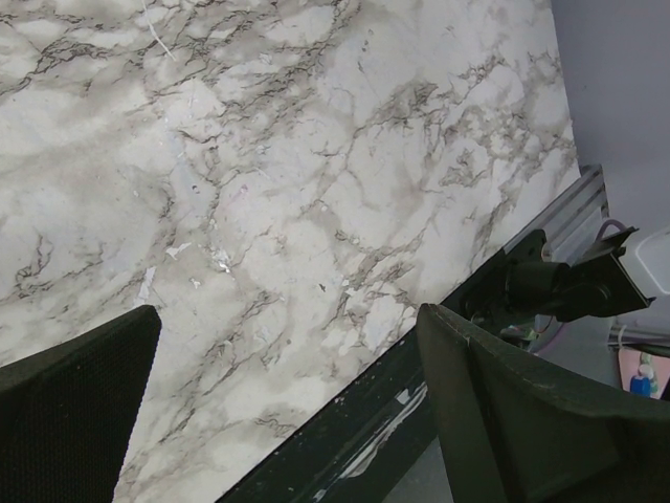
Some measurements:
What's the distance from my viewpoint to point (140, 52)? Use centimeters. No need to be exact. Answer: Depth: 28 cm.
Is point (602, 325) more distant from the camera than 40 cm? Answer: Yep.
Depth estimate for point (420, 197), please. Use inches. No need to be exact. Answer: Looks like 18 in.
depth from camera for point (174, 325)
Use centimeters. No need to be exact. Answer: I'd say 30 cm.
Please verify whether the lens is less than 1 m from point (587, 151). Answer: Yep.
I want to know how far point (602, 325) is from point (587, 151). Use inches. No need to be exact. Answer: Just about 11 in.
